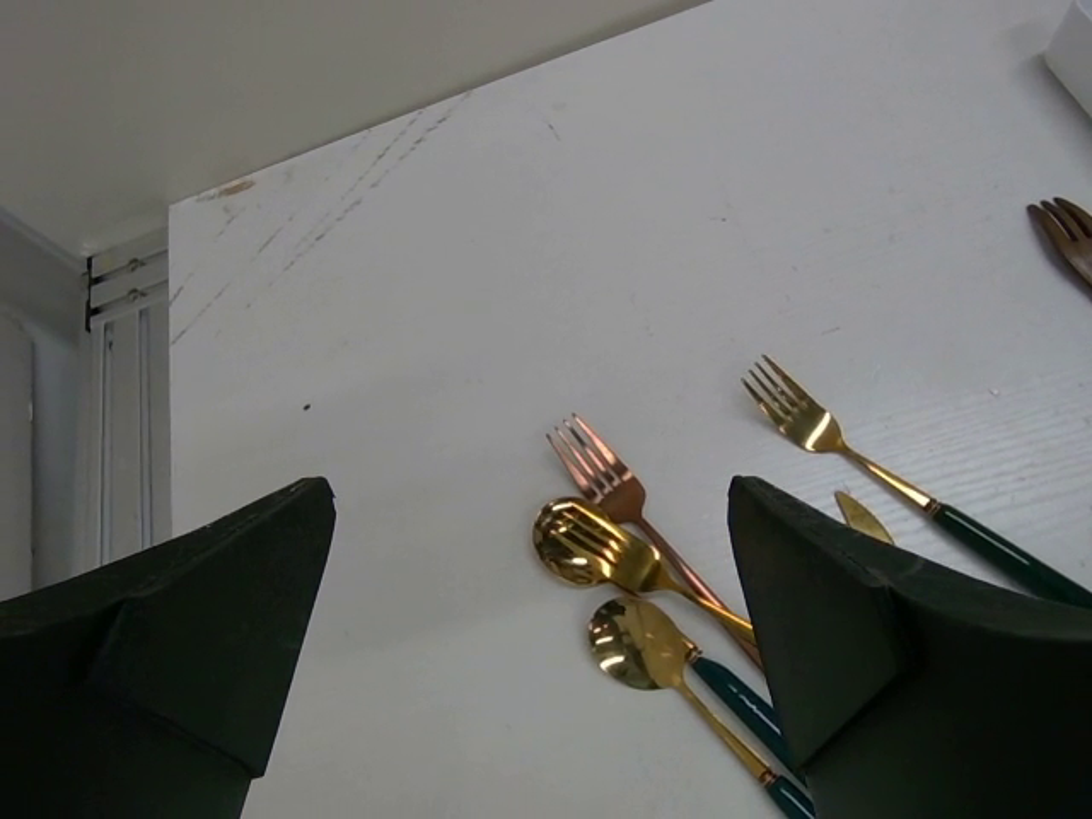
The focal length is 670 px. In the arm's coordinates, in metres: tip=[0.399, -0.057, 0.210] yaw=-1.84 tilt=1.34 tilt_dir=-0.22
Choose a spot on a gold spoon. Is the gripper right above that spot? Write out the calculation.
Gold spoon: at (640, 640)
Spot straight below the gripper: (622, 622)
Offset right in the picture ≈ 0.008 m
Offset up in the picture ≈ -0.008 m
Picture right, in the arm's axes = (cos(yaw), sin(yaw)) = (cos(-1.84), sin(-1.84)) = (-0.266, -0.964)
Picture up, in the arm's axes = (-sin(yaw), cos(yaw)) = (0.964, -0.266)
Move = offset right × picture right + offset up × picture up = 0.008 × (-0.266, -0.964) + (-0.008) × (0.964, -0.266) = (-0.010, -0.006) m
Goal = tip + move = (0.399, -0.057) + (-0.010, -0.006) = (0.389, -0.063) m
Length of the move = √((-0.010)² + (-0.006)²) = 0.012 m
Lined up (within 0.02 m)? 0.012 < 0.02, so yes
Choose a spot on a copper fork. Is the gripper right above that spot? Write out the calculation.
Copper fork: at (606, 464)
Spot straight below the gripper: (622, 622)
Offset right in the picture ≈ -0.003 m
Offset up in the picture ≈ 0.080 m
Picture right, in the arm's axes = (cos(yaw), sin(yaw)) = (cos(-1.84), sin(-1.84)) = (-0.266, -0.964)
Picture up, in the arm's axes = (-sin(yaw), cos(yaw)) = (0.964, -0.266)
Move = offset right × picture right + offset up × picture up = -0.003 × (-0.266, -0.964) + 0.080 × (0.964, -0.266) = (0.078, -0.018) m
Goal = tip + move = (0.399, -0.057) + (0.078, -0.018) = (0.477, -0.075) m
Length of the move = √(0.078² + (-0.018)²) = 0.080 m
Lined up (within 0.02 m)? 0.080 ≥ 0.02, so no
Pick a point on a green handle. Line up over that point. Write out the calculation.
Green handle: at (1004, 551)
Spot straight below the gripper: (622, 622)
Offset right in the picture ≈ 0.172 m
Offset up in the picture ≈ 0.023 m
Picture right, in the arm's axes = (cos(yaw), sin(yaw)) = (cos(-1.84), sin(-1.84)) = (-0.266, -0.964)
Picture up, in the arm's axes = (-sin(yaw), cos(yaw)) = (0.964, -0.266)
Move = offset right × picture right + offset up × picture up = 0.172 × (-0.266, -0.964) + 0.023 × (0.964, -0.266) = (-0.024, -0.172) m
Goal = tip + move = (0.399, -0.057) + (-0.024, -0.172) = (0.375, -0.229) m
Length of the move = √((-0.024)² + (-0.172)²) = 0.174 m
Lined up already (within 0.02 m)? 0.174 ≥ 0.02, so no
